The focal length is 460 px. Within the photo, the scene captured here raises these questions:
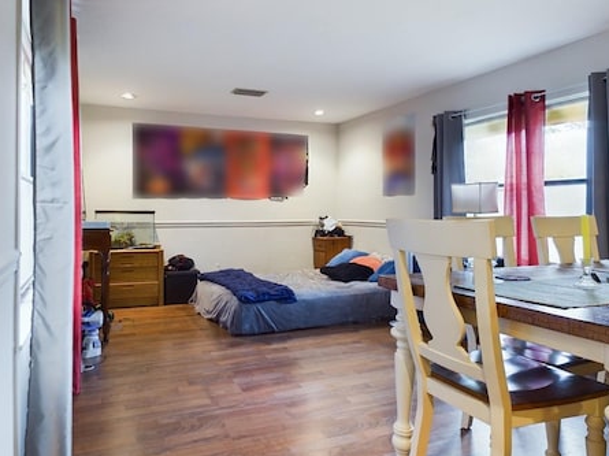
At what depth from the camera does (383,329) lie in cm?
408

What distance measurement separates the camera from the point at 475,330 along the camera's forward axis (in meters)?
2.32

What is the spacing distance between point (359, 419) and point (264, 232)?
3.99 m

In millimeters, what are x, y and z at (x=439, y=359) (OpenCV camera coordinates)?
(455, 444, 1602)

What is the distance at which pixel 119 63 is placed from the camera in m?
3.75

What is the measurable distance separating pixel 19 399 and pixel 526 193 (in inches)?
145

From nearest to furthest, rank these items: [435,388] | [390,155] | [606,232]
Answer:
[435,388] → [606,232] → [390,155]

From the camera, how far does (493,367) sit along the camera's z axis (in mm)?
1373

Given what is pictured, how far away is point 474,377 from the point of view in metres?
1.48

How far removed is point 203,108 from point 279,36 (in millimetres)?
2410

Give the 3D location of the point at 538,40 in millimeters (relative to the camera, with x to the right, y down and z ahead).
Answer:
(1672, -1349, 3398)

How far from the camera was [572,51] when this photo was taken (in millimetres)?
3496

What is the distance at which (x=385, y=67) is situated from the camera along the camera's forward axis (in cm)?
399

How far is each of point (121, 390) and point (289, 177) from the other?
4049 mm

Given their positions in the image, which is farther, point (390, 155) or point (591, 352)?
point (390, 155)

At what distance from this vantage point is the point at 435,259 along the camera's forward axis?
1.51 meters

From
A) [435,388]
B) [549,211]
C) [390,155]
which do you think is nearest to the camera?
[435,388]

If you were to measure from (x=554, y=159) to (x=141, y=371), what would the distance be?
136 inches

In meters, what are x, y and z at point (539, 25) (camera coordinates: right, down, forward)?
(1.54, -1.34, 3.12)

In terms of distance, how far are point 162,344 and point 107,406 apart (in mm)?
1100

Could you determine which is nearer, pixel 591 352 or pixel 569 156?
pixel 591 352

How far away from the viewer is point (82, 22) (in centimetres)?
292

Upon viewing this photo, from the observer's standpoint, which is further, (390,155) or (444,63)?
(390,155)
